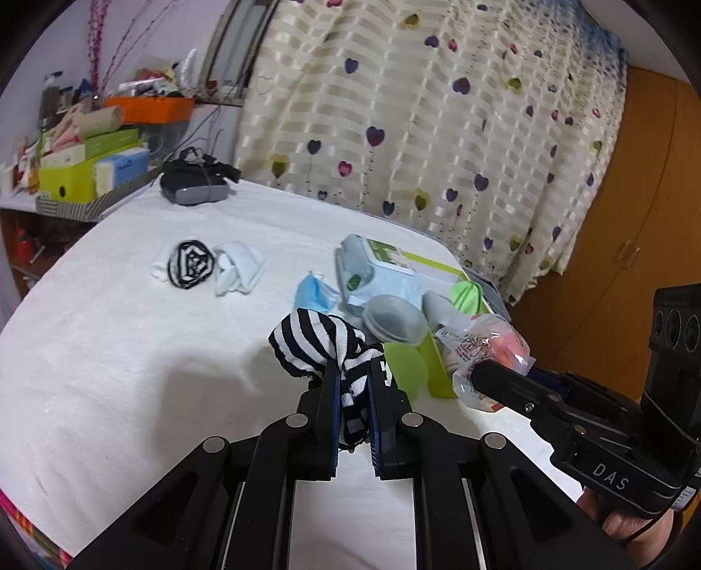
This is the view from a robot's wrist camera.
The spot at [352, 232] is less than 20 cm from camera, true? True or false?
false
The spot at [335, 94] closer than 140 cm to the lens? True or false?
true
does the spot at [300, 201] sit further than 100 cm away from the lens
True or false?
false
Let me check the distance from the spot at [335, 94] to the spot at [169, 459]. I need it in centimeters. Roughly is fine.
83 cm
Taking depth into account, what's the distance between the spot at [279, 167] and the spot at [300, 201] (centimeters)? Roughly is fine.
20 cm
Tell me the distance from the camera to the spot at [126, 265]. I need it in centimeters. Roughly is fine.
26 cm
